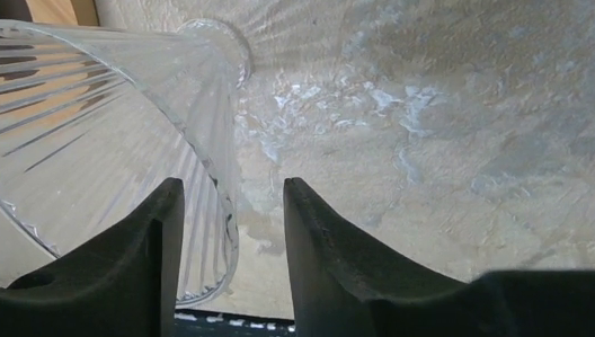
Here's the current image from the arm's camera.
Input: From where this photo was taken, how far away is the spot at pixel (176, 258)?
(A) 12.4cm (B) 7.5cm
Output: A
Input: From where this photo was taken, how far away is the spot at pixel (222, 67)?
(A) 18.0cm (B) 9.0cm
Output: A
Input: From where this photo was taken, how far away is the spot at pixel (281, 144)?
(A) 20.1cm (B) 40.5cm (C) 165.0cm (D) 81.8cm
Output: A
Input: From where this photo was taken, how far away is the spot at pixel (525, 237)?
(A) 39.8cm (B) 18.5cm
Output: B
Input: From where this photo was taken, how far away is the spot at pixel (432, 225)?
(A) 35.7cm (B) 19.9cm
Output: B
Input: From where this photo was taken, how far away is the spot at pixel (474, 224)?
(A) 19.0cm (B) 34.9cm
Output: A
